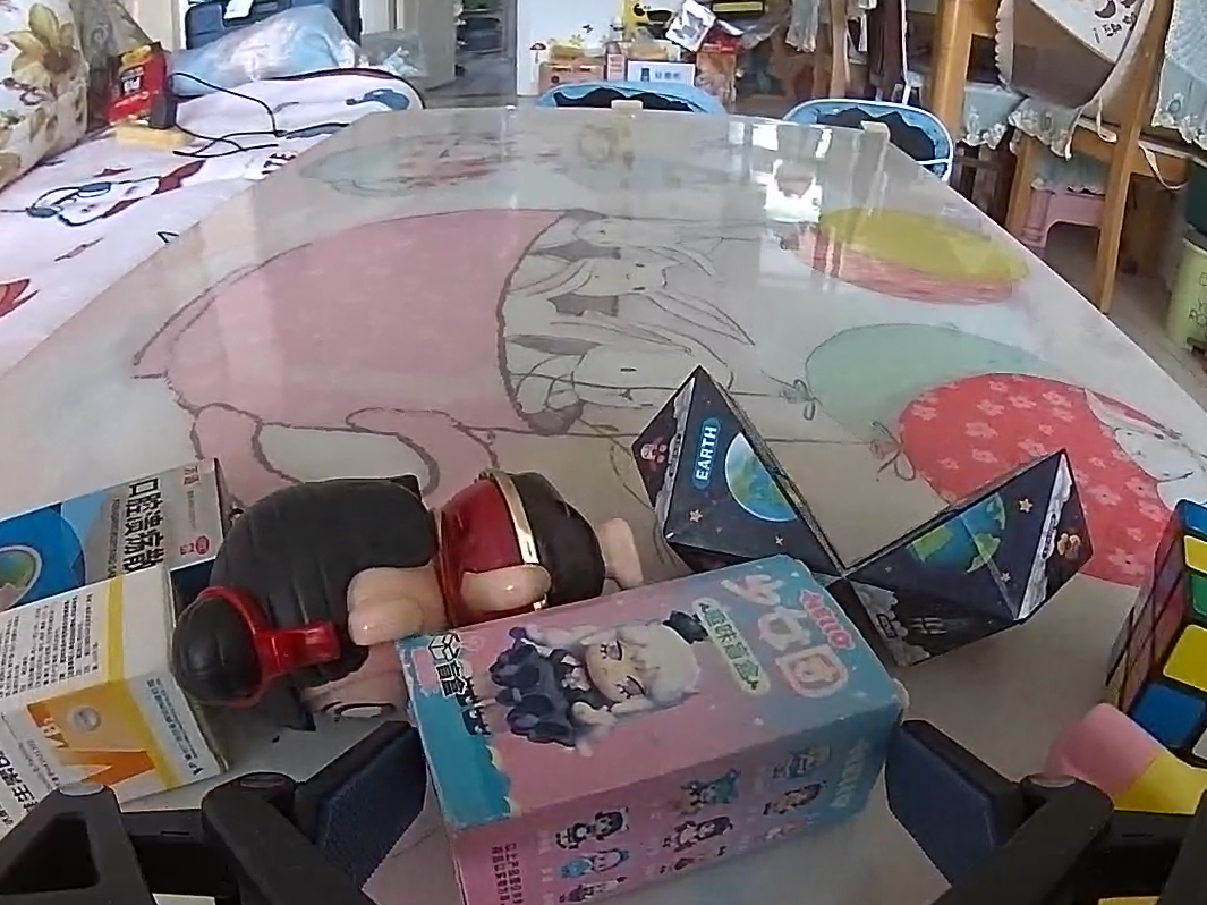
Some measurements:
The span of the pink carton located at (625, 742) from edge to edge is 0.048 m.
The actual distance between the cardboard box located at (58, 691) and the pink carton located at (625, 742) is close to 0.106 m.
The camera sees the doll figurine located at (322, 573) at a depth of 0.142 m.
